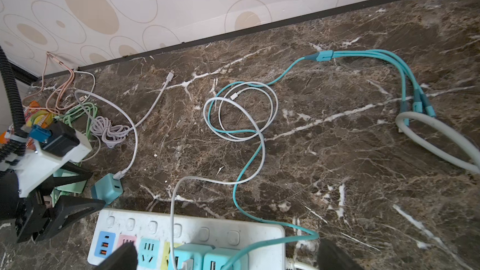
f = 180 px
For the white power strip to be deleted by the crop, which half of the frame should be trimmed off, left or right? left
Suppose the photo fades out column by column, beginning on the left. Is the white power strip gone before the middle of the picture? yes
